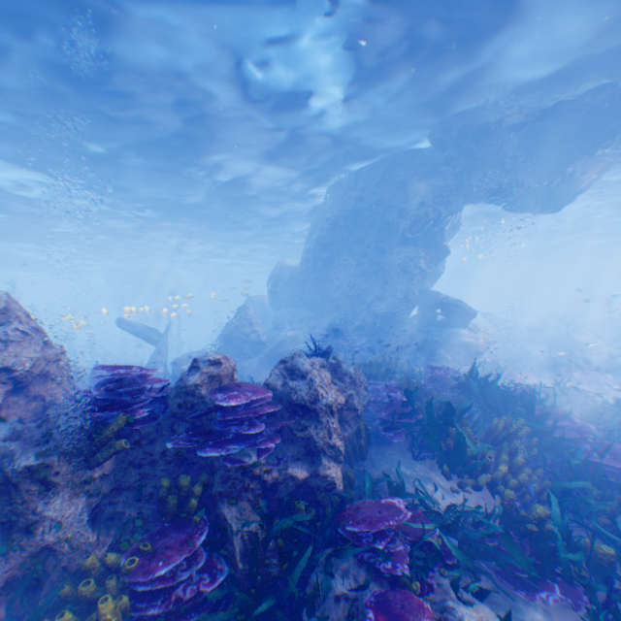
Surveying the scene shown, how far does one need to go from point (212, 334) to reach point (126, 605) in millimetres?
47455

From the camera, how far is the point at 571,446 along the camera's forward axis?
7062 millimetres

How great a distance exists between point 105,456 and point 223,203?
2133 cm

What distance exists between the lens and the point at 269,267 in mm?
51250

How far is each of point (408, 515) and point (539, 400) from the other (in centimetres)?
664

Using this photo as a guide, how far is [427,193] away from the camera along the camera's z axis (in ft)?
51.5

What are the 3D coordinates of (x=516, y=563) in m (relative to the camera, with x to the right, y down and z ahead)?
(2.83, 3.47, 4.27)

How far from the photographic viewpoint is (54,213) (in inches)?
918

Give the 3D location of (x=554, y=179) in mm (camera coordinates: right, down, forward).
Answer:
(11900, -6411, 15141)

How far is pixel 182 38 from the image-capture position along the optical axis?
31.0 ft

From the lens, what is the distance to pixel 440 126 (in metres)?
14.2

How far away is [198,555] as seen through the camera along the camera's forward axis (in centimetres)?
374

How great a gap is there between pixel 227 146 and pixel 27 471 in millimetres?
15442

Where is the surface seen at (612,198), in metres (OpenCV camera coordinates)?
(24.81, -9.20, 25.48)

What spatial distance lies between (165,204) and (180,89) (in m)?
12.3

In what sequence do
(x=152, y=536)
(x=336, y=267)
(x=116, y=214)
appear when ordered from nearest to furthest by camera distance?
(x=152, y=536), (x=336, y=267), (x=116, y=214)

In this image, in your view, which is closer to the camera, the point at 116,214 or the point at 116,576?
the point at 116,576

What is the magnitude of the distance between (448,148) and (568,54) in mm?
5052

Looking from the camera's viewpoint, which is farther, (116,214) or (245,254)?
(245,254)

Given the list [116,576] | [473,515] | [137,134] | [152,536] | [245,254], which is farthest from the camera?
[245,254]

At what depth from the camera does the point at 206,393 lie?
4.77 m

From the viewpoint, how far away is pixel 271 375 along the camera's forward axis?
559 cm

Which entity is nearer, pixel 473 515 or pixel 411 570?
pixel 411 570
